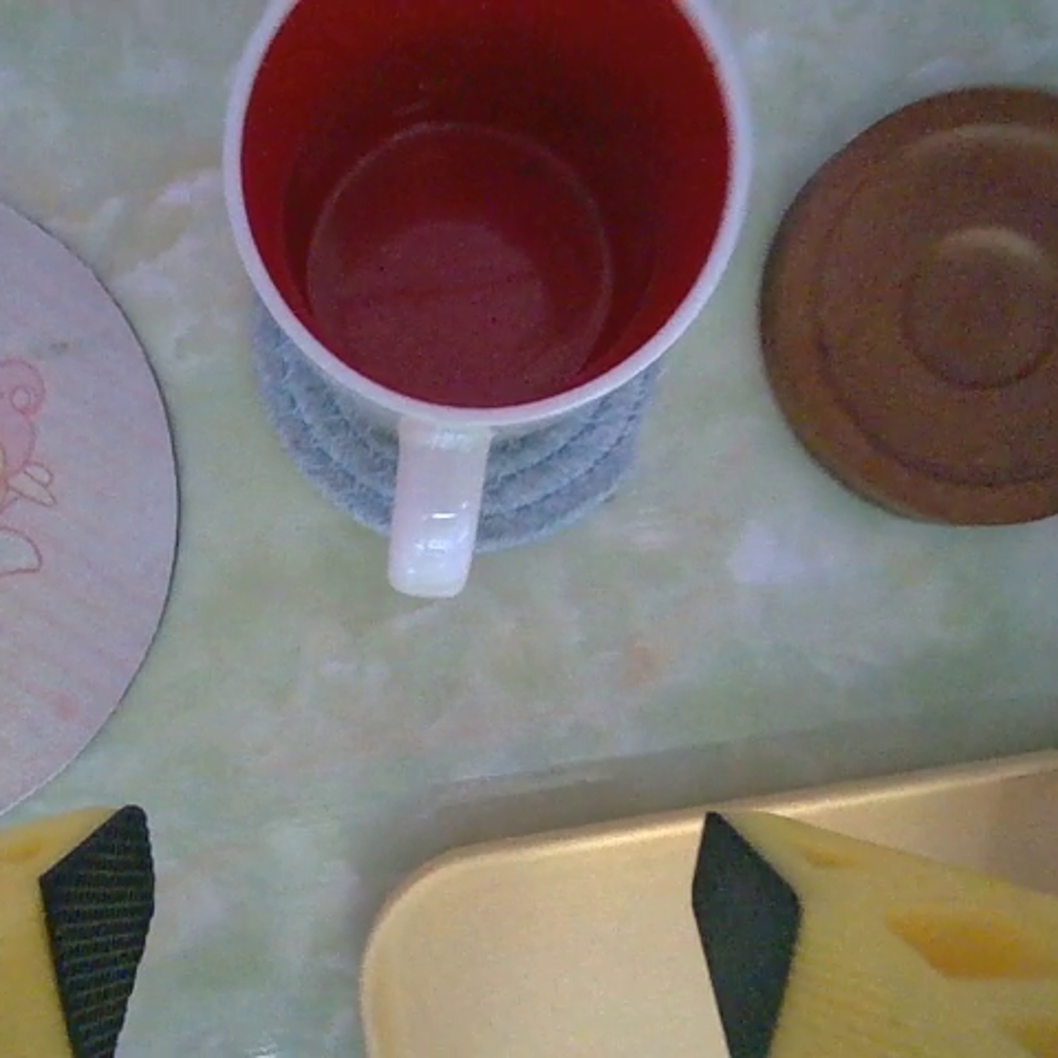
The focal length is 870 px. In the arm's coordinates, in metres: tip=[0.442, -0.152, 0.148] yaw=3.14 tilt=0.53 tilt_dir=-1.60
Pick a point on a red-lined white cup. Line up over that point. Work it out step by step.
Red-lined white cup: at (481, 243)
Where the gripper would land: (415, 654)
Error right in the image ≈ 0.016 m
Error up in the image ≈ 0.104 m
Image right, in the arm's axes = (cos(yaw), sin(yaw)) = (cos(3.14), sin(3.14)) = (-1.000, 0.002)
Image up, in the arm's axes = (-sin(yaw), cos(yaw)) = (-0.002, -1.000)
Move = error right · image right + error up · image up = 0.016 · (-1.000, 0.002) + 0.104 · (-0.002, -1.000) = (-0.016, -0.104) m
Target = tip + move = (0.442, -0.152) + (-0.016, -0.104) = (0.426, -0.256) m
Distance to move = √((-0.016)² + (-0.104)²) = 0.105 m
Lined up before the move (within 0.02 m)? 0.105 ≥ 0.02, so no
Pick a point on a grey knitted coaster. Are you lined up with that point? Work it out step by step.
Grey knitted coaster: at (576, 503)
Where the gripper would land: (415, 654)
Error right in the image ≈ 0.040 m
Error up in the image ≈ 0.039 m
Image right, in the arm's axes = (cos(yaw), sin(yaw)) = (cos(3.14), sin(3.14)) = (-1.000, 0.002)
Image up, in the arm's axes = (-sin(yaw), cos(yaw)) = (-0.002, -1.000)
Move = error right · image right + error up · image up = 0.040 · (-1.000, 0.002) + 0.039 · (-0.002, -1.000) = (-0.040, -0.039) m
Target = tip + move = (0.442, -0.152) + (-0.040, -0.039) = (0.402, -0.191) m
Distance to move = √((-0.040)² + (-0.039)²) = 0.056 m
Lined up (within 0.02 m)? 0.056 ≥ 0.02, so no
